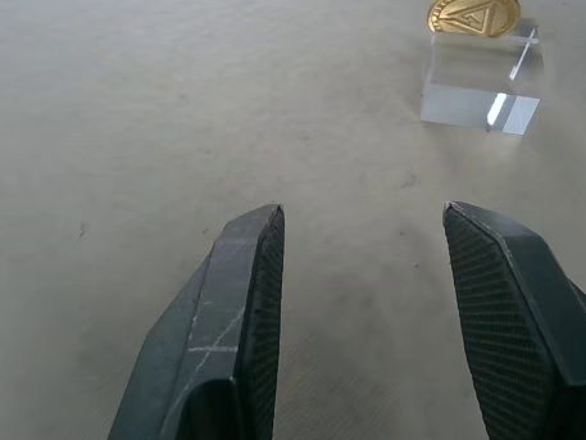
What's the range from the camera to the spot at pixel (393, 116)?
From the viewpoint of this photo, the spot at pixel (393, 116) is 154 millimeters away.
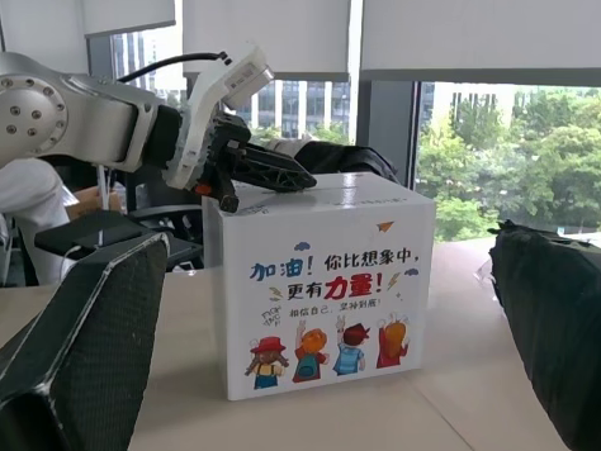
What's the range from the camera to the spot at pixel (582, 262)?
From the viewpoint of this photo, the spot at pixel (582, 262) is 77 millimeters away.
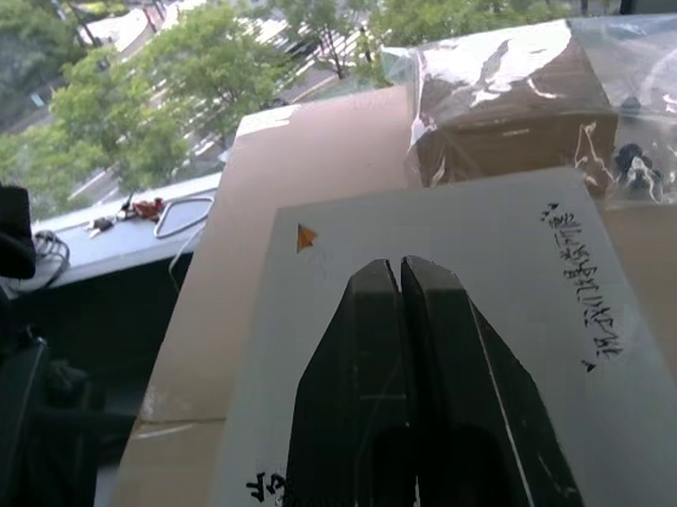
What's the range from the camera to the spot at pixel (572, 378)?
From the viewpoint of this photo, the spot at pixel (572, 378) is 104 millimeters away.
